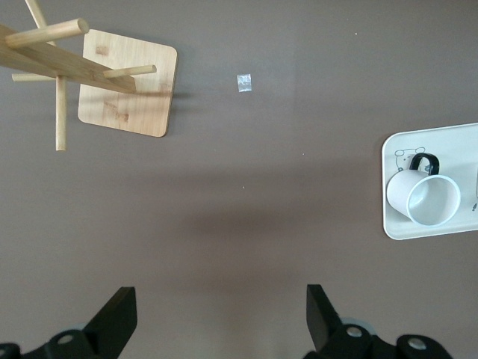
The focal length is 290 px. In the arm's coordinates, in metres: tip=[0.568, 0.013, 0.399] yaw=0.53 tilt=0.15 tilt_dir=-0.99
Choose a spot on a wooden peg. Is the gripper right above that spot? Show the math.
Wooden peg: pixel (72, 28)
Where the gripper would land: (234, 166)
Error right in the image ~ -0.104 m
Error up in the image ~ 0.159 m
Image right, in the arm's axes = (cos(yaw), sin(yaw)) = (cos(0.53), sin(0.53)) = (0.863, 0.506)
Image up, in the arm's axes = (-sin(yaw), cos(yaw)) = (-0.506, 0.863)
Move = error right * image right + error up * image up = -0.104 * (0.863, 0.506) + 0.159 * (-0.506, 0.863) = (-0.170, 0.085) m
New position = tip + move = (0.568, 0.013) + (-0.170, 0.085) = (0.398, 0.098) m
Length of the move = sqrt((-0.170)**2 + 0.085**2) = 0.190 m
Lined up (within 0.02 m)? 0.190 >= 0.02, so no
